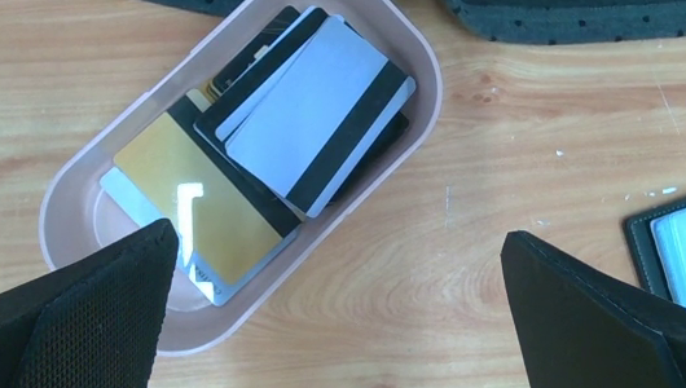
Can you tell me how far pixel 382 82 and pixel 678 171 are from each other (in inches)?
7.25

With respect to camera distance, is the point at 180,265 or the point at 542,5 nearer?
the point at 180,265

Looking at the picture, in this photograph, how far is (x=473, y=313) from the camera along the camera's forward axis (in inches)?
11.97

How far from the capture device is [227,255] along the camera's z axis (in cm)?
27.8

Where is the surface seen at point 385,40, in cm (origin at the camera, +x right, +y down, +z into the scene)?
(2.1, -7.7, 27.6)

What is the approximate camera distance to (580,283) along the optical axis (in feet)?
0.343

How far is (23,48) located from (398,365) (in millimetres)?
250

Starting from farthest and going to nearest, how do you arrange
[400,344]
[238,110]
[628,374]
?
[400,344]
[238,110]
[628,374]

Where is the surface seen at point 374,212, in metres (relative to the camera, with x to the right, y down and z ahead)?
(0.017, 0.010, 0.297)

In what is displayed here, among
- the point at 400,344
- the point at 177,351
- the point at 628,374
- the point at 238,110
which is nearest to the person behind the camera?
the point at 628,374

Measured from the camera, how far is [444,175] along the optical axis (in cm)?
30.1

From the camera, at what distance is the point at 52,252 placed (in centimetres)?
23.6

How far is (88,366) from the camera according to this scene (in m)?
0.101

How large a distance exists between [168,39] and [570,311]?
241 millimetres

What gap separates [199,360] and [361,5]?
194mm

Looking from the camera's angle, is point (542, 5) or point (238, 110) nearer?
point (238, 110)

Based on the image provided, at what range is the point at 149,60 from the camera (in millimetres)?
281

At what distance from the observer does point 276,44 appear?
0.272 m

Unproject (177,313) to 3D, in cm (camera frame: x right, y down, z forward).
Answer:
(-8.0, 5.8, 27.4)

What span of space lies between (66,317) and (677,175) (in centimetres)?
33.0

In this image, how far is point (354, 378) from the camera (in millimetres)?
296

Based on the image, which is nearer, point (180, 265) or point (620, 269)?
point (180, 265)

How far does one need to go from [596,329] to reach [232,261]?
0.206 meters
